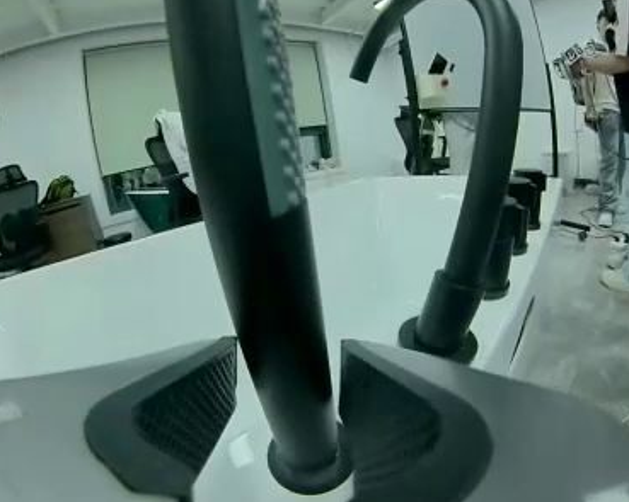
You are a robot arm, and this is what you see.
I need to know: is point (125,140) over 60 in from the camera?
yes
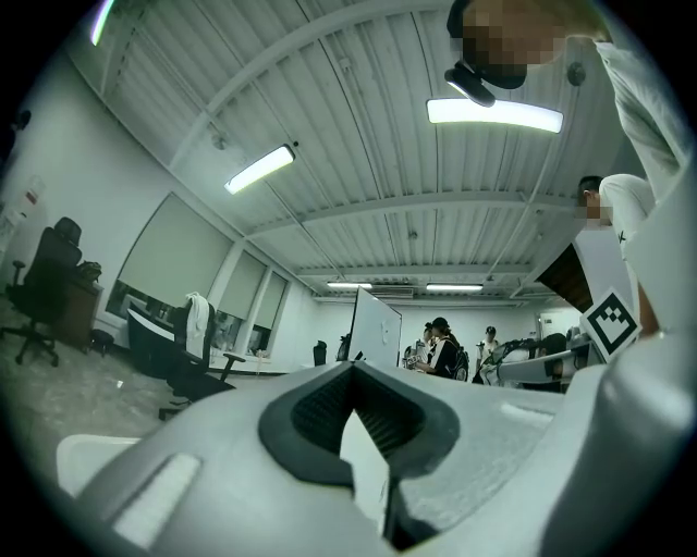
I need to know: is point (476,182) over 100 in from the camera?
no
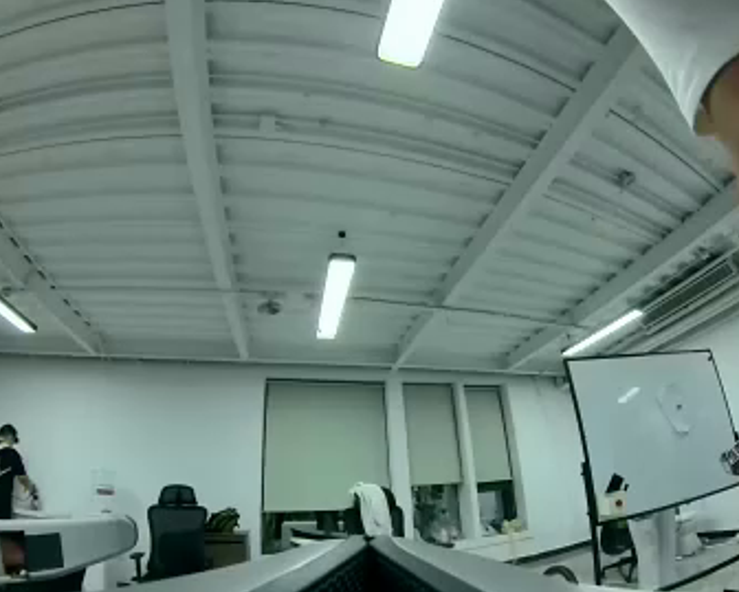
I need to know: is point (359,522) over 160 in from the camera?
no
